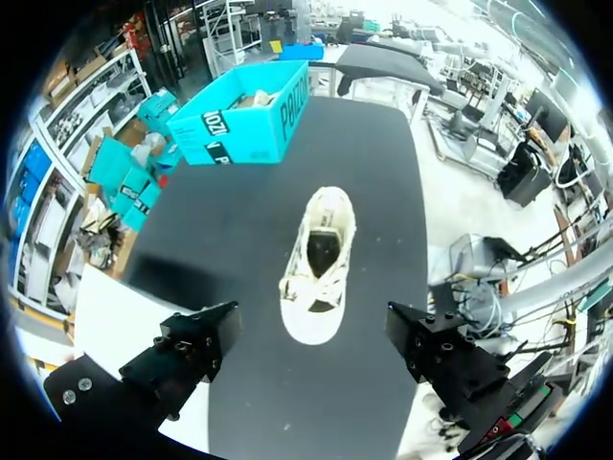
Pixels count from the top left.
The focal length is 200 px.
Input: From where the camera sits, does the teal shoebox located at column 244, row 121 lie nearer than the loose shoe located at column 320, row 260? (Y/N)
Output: N
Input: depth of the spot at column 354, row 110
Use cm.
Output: 58.4 cm
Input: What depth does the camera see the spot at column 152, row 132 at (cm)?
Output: 133.0 cm
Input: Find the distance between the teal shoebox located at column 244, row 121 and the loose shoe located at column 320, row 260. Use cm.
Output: 30.9 cm
